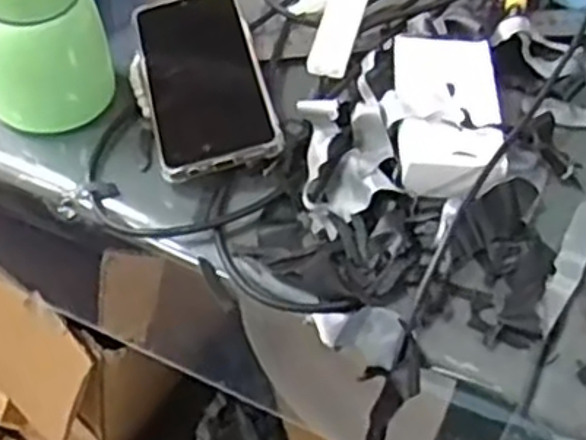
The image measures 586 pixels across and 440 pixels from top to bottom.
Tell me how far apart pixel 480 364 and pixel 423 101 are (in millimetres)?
176

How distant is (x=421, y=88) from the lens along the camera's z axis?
579mm

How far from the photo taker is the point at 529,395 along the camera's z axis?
48.2cm

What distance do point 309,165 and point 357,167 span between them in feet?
0.103

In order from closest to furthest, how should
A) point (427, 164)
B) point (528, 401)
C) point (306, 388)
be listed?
point (528, 401)
point (427, 164)
point (306, 388)

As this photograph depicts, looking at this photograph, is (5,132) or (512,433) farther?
(5,132)

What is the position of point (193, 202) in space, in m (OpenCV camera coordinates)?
(-0.064, -0.011, 0.565)

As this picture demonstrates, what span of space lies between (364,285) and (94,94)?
0.759ft

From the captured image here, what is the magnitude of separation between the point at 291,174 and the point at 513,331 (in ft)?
0.560

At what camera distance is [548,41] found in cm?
63.8

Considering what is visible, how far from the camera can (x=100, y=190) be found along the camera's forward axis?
546 mm

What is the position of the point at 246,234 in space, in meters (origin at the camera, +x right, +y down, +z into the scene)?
(-0.028, 0.009, 0.532)

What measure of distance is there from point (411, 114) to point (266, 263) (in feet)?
0.455

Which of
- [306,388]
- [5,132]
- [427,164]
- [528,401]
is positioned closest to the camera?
[528,401]

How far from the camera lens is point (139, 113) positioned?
596 millimetres

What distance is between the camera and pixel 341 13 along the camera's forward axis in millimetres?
624

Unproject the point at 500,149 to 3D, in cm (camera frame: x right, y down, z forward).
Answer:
(12.8, -4.3, 53.5)

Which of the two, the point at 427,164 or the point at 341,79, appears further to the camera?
the point at 341,79

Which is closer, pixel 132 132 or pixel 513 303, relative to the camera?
pixel 513 303

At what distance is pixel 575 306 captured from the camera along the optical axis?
1.682 ft

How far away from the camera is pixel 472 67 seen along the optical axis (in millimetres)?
595

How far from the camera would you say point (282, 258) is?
20.45 inches

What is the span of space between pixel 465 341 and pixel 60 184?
0.273 metres
